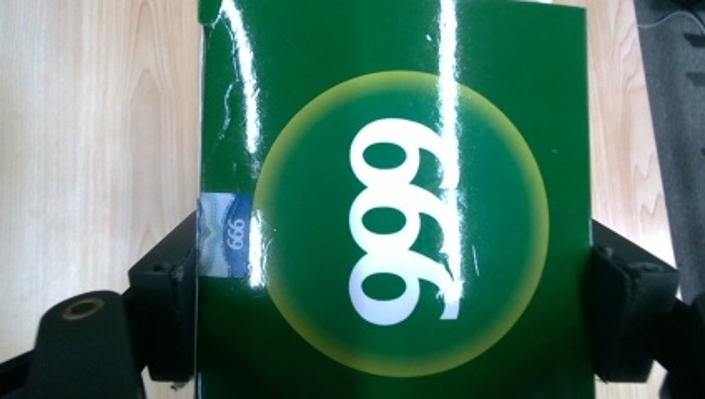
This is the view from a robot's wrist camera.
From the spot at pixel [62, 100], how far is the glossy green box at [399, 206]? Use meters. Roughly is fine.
0.32 m.
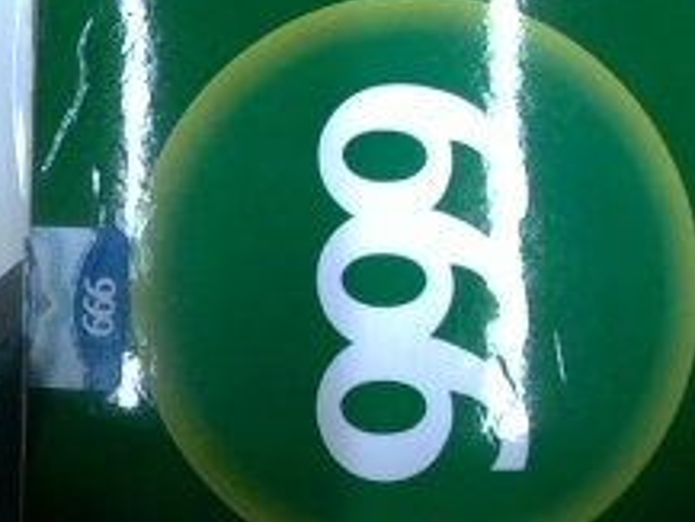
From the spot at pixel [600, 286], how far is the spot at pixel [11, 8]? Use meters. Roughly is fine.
0.24 m.
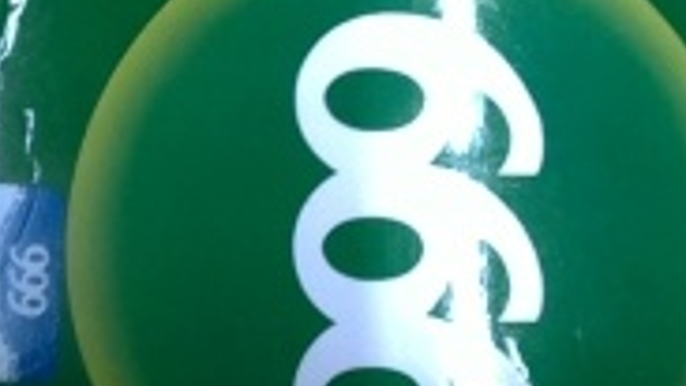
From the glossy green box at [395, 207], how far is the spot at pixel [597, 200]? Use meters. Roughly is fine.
0.02 m.
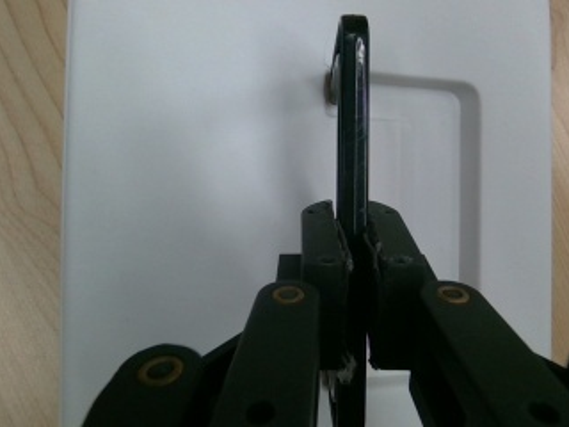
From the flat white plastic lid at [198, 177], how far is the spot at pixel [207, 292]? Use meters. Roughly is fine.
0.04 m.
